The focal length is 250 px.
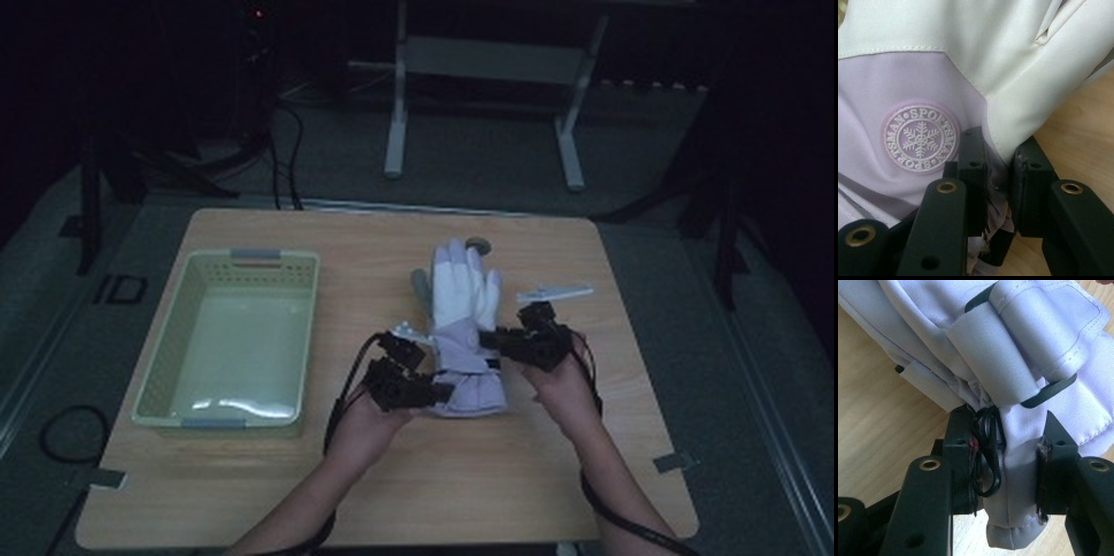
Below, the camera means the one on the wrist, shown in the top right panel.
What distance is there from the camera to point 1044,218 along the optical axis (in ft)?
0.26

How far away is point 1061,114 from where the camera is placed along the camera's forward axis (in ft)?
0.68

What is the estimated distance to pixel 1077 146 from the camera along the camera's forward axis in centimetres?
19.0

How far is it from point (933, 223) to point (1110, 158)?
163mm

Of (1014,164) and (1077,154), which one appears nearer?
(1014,164)

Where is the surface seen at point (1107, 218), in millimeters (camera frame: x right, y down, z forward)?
(31, 19, 59)

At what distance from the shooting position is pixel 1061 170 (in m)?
0.18

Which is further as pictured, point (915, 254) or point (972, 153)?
point (972, 153)

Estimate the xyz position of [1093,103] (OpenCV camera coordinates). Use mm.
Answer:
(96, -29, 205)

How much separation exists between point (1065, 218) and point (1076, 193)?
0.01 metres

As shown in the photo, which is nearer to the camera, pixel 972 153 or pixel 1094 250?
pixel 1094 250

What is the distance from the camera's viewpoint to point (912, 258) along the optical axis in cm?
4.8

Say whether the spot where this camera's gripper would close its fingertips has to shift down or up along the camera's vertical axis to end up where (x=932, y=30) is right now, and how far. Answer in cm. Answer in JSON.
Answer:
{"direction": "up", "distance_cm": 3.9}

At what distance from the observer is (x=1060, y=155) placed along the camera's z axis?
0.19 meters

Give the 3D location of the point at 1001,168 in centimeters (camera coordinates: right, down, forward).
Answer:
(1.0, 1.1, 9.5)

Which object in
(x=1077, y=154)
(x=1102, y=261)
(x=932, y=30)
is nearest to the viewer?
(x=1102, y=261)

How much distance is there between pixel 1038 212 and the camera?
80mm

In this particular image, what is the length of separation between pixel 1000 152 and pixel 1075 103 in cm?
14.2

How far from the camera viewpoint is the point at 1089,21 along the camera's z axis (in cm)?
6.9

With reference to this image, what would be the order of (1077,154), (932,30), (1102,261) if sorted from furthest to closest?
1. (1077,154)
2. (932,30)
3. (1102,261)

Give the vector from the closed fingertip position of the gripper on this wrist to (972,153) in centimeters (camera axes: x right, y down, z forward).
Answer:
(-0.7, -0.1, -3.1)

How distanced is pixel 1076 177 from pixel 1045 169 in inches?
4.53

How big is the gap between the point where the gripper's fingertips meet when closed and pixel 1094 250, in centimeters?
6.7

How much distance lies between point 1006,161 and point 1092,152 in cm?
11.9

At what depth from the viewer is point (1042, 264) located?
158 mm

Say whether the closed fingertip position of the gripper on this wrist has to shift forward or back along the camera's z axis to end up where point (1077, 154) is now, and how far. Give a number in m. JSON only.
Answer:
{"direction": "forward", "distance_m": 0.075}
